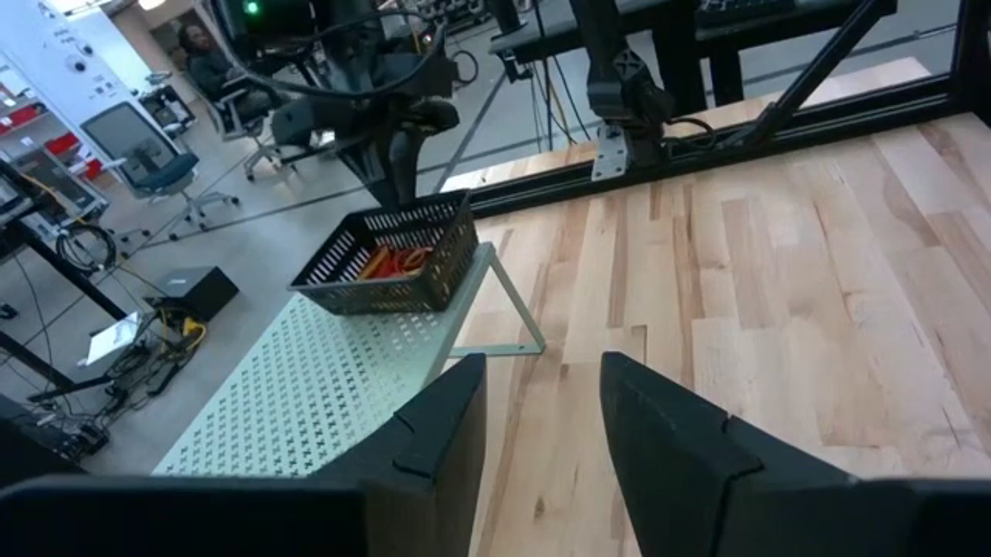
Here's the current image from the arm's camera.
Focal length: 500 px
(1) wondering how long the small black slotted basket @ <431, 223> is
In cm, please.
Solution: Estimated 17 cm.
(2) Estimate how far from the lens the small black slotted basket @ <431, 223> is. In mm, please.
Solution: Close to 472 mm.
